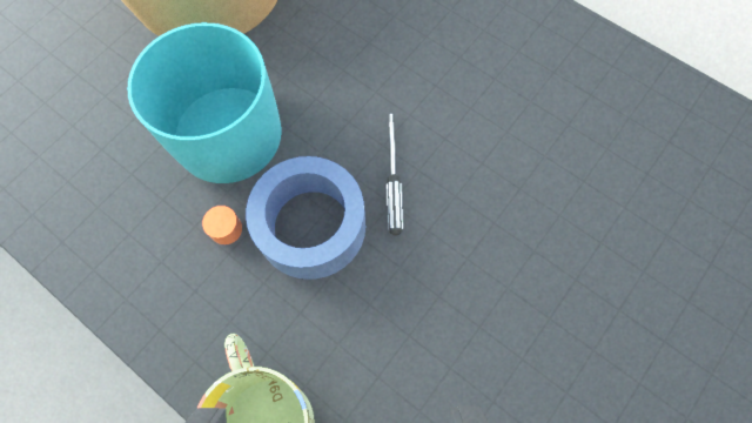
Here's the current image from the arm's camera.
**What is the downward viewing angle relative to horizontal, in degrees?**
70

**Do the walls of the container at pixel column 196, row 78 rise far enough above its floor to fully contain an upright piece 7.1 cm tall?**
yep

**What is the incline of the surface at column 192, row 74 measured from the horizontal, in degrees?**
87

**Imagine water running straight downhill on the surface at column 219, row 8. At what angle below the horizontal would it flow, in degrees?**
81

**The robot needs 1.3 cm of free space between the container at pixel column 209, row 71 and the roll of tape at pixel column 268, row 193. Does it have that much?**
yep

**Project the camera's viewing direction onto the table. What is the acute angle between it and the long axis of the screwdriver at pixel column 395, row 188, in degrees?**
1

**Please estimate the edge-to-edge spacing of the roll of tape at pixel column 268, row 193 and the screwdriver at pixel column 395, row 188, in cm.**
2.3

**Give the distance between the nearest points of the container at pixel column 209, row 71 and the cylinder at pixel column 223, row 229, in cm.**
3.3

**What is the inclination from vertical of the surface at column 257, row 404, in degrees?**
90

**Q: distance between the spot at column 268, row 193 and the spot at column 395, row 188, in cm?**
12.8

